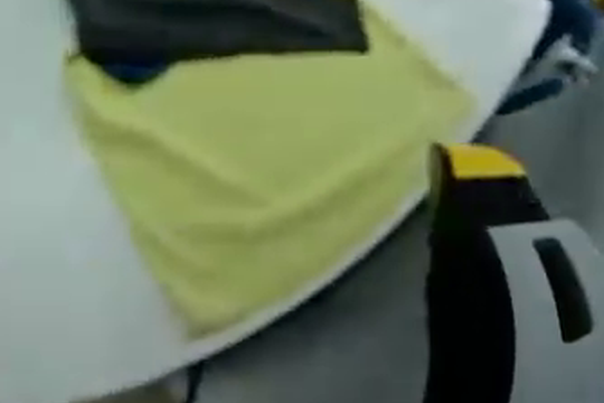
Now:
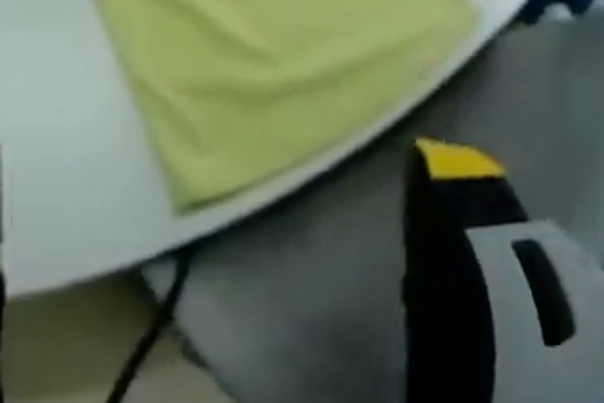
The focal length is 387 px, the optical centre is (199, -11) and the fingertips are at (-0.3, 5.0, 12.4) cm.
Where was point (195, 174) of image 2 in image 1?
[199, 306]
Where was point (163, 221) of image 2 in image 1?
[174, 346]
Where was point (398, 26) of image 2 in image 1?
[389, 138]
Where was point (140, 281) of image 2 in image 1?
[164, 393]
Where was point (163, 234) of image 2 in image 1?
[171, 356]
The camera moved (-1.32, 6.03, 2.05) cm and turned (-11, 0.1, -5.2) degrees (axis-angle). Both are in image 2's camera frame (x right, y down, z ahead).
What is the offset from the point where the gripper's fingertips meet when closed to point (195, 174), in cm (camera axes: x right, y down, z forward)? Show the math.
Match in image 1: (199, 306)
Lens distortion: too large to triangulate
Depth by eye ≈ 19.5 cm
Right of the camera ≈ -0.2 cm
Down from the camera ≈ 10.2 cm
Offset = (right, down, depth) - fingertips = (-0.2, 10.2, 19.5) - (-0.3, 5.0, 12.4) = (0.1, 5.2, 7.1) cm
Between the fingers? no
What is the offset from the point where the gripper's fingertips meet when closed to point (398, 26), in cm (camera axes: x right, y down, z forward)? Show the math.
Match in image 1: (389, 138)
Lens distortion: too large to triangulate
Depth by eye ≈ 30.6 cm
Right of the camera ≈ 17.5 cm
Down from the camera ≈ 3.2 cm
Offset = (right, down, depth) - fingertips = (17.5, 3.2, 30.6) - (-0.3, 5.0, 12.4) = (17.8, -1.8, 18.2) cm
Between the fingers? no
